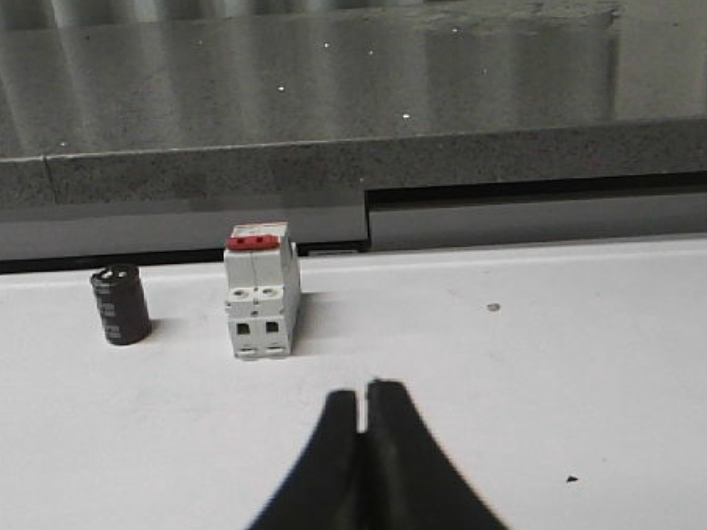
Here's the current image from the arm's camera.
Question: Find which of point (266, 285) and point (610, 183) lies farther from the camera.
Answer: Point (610, 183)

Question: Find which of point (649, 243) and point (75, 426) lies farther from the camera.
Answer: Point (649, 243)

Question: Find which of point (33, 263) and point (294, 333) lies farther from the camera.
Answer: Point (33, 263)

Question: How far is point (626, 277) from me, looking through this camera? No need to be exact.
Answer: Approx. 532 mm

Question: Can you measure point (75, 426) to point (266, 285)? No need to be exact.
Answer: Approx. 133 mm

Question: Point (294, 333) and point (33, 263): distance? No need to be exact.
Answer: Approx. 253 mm

